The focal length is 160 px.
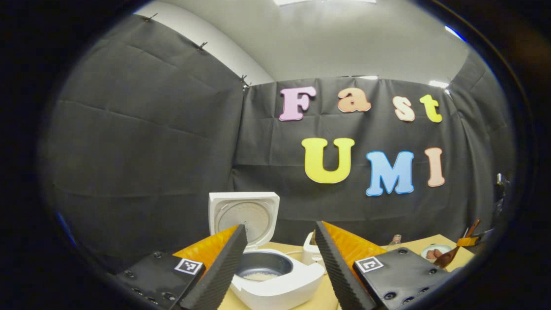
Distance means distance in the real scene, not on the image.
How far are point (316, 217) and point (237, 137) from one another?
0.96 metres

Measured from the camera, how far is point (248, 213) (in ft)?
1.66

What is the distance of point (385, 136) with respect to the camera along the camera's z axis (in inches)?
33.80

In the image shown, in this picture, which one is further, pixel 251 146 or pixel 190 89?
pixel 251 146

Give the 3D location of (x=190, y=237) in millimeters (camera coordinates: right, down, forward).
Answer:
(-534, 578, 752)

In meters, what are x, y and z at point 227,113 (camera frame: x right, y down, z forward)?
(-0.409, -0.405, 1.256)

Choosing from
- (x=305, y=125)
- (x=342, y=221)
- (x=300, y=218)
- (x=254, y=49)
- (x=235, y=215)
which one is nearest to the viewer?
(x=235, y=215)

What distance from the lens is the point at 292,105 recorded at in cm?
123.5

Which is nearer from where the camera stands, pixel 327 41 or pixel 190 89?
pixel 190 89

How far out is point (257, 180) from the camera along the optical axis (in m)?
1.13

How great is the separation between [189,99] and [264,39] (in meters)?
2.42

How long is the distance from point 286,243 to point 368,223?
1.899 ft

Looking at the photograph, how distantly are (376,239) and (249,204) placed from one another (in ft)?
2.91

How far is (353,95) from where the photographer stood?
1.04 metres

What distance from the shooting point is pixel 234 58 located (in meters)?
2.26

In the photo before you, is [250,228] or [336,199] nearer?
[250,228]

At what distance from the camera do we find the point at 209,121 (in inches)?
41.17

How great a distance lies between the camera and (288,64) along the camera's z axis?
2837 mm

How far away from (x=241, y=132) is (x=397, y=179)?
4.188 feet

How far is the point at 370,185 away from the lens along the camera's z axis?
838 millimetres

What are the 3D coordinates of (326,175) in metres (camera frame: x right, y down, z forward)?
(0.324, 0.146, 0.960)

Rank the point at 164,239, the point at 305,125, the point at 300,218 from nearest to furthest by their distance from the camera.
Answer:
1. the point at 164,239
2. the point at 300,218
3. the point at 305,125

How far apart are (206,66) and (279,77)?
2.85m
